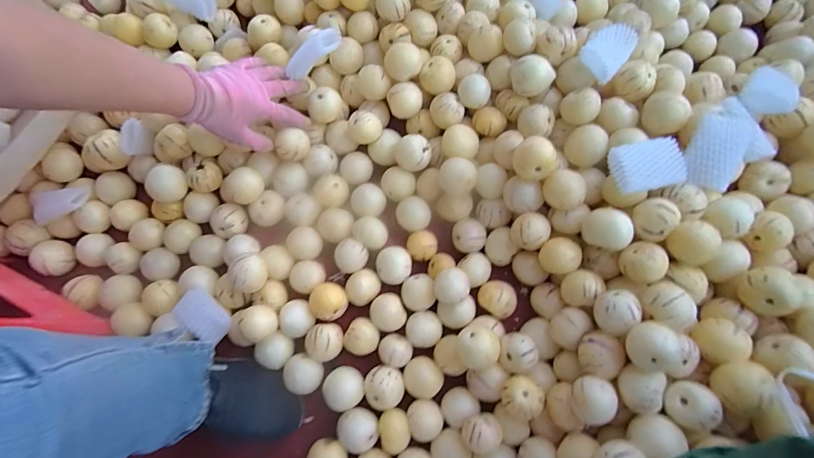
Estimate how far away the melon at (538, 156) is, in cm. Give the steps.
Edges: (511, 158), (558, 158)
Actual size ≈ 5.8 cm
Size in the image = 558 − 511 = 47 px
Focal length ≈ 400 px
Depth = focal length × actual size / size in the image = 400 × 5.8 / 47 = 49.4 cm
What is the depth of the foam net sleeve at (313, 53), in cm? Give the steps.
Edges: (287, 76), (338, 28)
Actual size ≈ 9.5 cm
Size in the image = √((338 − 287)² + (76 − 28)²) = 70 px
Depth = focal length × actual size / size in the image = 400 × 9.5 / 70 = 54.3 cm
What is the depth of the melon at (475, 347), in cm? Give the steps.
Edges: (478, 325), (478, 370)
Actual size ≈ 5.5 cm
Size in the image = 370 − 325 = 45 px
Depth = focal length × actual size / size in the image = 400 × 5.5 / 45 = 48.9 cm
